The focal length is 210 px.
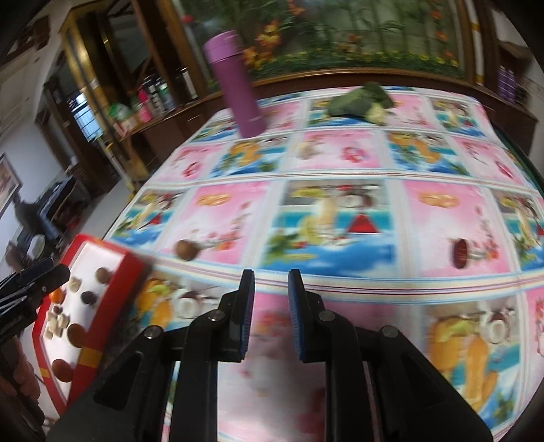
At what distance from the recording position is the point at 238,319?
75mm

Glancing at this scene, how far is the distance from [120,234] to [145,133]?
1.509 metres

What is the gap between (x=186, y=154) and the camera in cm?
42.1

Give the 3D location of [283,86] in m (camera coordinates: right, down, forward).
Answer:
(0.082, -0.795, 1.015)

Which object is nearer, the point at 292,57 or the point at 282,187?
the point at 282,187

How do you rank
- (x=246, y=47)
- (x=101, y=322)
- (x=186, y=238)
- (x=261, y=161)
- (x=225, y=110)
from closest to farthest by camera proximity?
(x=101, y=322), (x=186, y=238), (x=261, y=161), (x=225, y=110), (x=246, y=47)

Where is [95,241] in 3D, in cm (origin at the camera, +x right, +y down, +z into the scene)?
(-28.6, 2.8, 25.5)

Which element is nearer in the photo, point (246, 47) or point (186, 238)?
point (186, 238)

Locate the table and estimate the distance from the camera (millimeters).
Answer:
(442,221), 158 millimeters

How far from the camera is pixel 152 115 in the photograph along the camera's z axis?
4.496ft

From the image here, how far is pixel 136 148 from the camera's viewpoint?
1.646 m

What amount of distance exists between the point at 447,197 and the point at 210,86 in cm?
149.5

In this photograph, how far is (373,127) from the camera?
0.309 metres

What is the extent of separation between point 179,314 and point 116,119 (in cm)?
202.9

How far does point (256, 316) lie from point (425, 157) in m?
0.295

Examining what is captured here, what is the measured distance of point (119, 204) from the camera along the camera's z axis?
222.9 cm

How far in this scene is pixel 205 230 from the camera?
0.244 m

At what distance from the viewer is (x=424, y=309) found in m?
0.117
